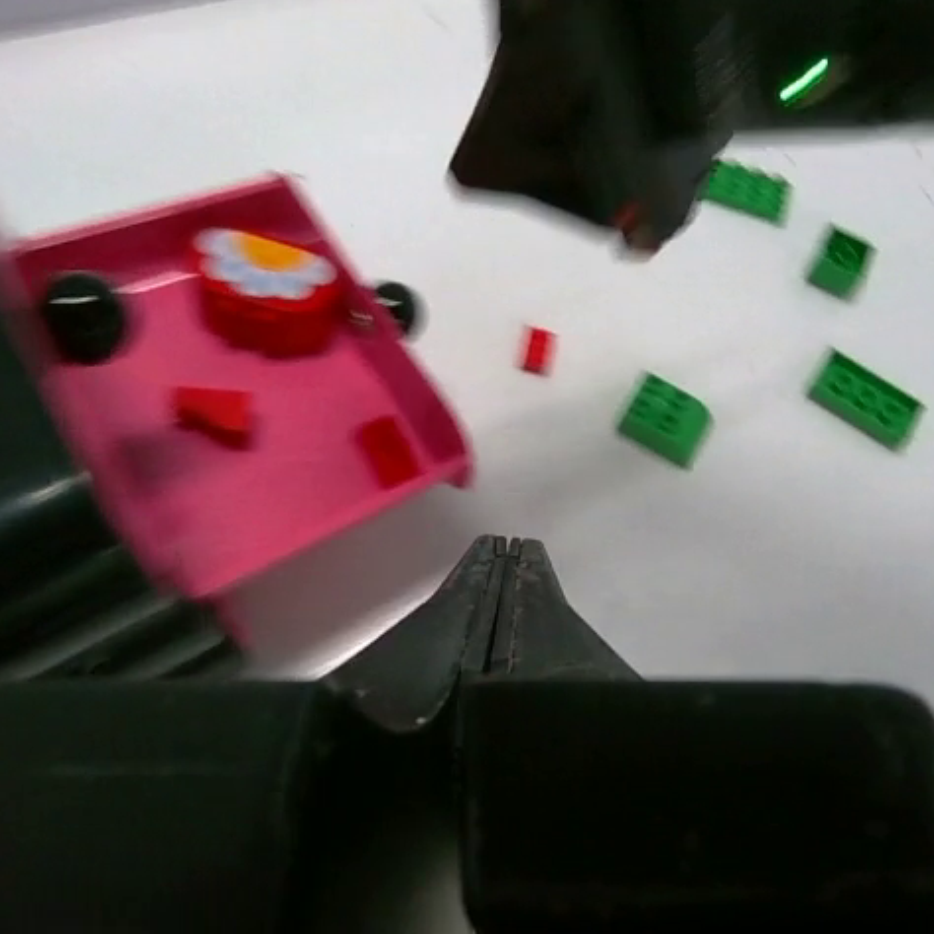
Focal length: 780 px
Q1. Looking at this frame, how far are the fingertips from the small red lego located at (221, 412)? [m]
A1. 0.212 m

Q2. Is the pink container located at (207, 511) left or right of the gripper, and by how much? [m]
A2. Left 0.126 m

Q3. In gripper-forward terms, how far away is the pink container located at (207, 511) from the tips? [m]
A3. 0.098 m

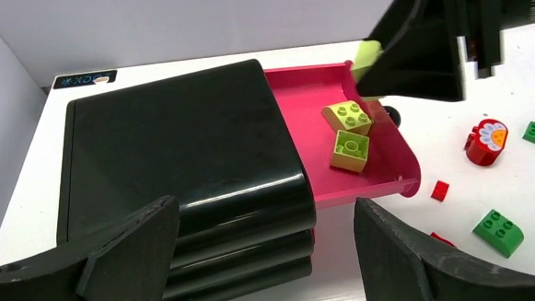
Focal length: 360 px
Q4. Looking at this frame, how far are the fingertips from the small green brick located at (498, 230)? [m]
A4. 0.383 m

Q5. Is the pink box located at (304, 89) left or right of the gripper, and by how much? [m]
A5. Right 0.034 m

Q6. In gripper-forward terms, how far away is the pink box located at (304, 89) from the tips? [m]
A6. 0.245 m

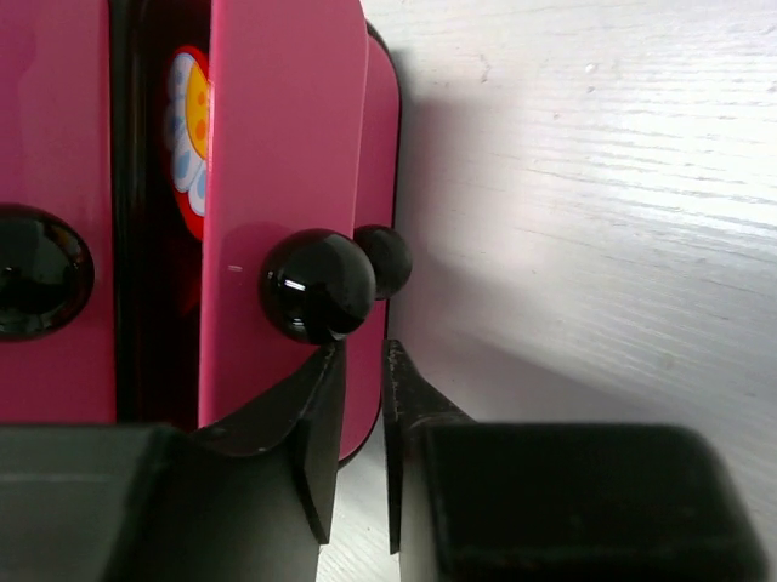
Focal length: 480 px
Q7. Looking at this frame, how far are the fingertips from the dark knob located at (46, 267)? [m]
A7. 0.085 m

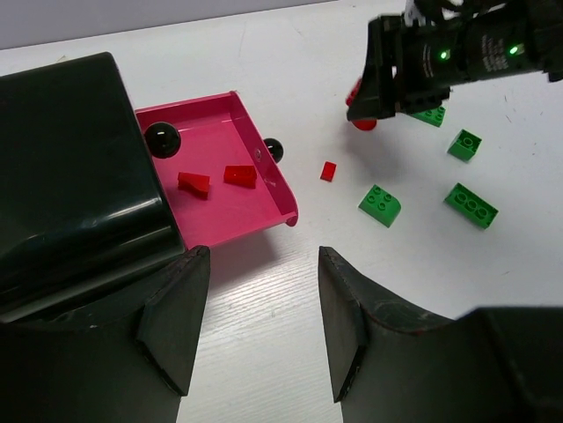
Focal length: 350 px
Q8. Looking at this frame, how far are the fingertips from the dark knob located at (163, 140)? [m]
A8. 0.178 m

